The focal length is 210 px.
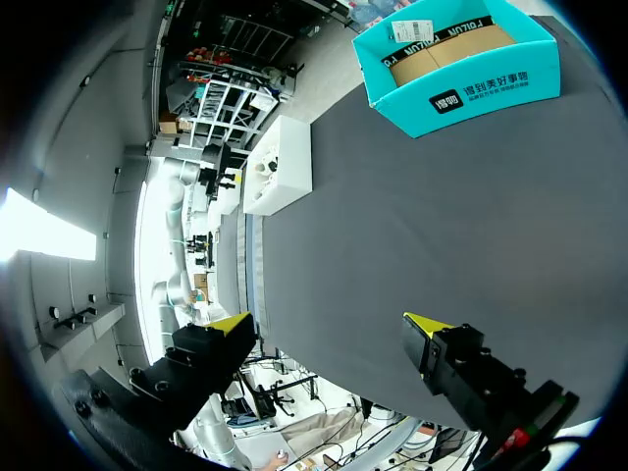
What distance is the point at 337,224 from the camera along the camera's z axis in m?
0.61

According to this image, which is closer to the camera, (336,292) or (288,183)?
(336,292)

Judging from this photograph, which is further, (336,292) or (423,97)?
(336,292)

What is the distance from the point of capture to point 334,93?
6.247ft

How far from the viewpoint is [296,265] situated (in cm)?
77.6

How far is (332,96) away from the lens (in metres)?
1.93

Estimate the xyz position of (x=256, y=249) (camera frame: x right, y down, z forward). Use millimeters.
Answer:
(-415, 47, 1135)

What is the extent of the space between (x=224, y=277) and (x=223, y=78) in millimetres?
3057

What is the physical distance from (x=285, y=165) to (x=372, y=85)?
0.40 metres

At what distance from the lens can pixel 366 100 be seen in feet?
1.70

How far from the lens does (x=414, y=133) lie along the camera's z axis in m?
0.38

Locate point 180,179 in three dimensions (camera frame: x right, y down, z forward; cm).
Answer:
(-61.0, -25.6, 65.6)

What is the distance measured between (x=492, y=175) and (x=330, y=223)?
0.47 meters

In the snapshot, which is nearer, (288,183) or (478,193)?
(478,193)

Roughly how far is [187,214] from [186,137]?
7.307 ft

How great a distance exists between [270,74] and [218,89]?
90.4 centimetres

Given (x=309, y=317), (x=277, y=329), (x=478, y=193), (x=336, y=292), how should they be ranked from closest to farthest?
(x=478, y=193) < (x=336, y=292) < (x=309, y=317) < (x=277, y=329)

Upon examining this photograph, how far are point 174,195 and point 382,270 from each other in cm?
79.8

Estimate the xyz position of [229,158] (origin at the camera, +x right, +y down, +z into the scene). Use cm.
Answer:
(-177.6, -148.2, 315.4)

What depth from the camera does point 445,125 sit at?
1.093 feet

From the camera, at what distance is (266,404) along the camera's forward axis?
7.314 feet

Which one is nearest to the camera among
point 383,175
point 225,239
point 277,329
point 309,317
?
point 383,175

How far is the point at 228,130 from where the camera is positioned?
3.64 metres
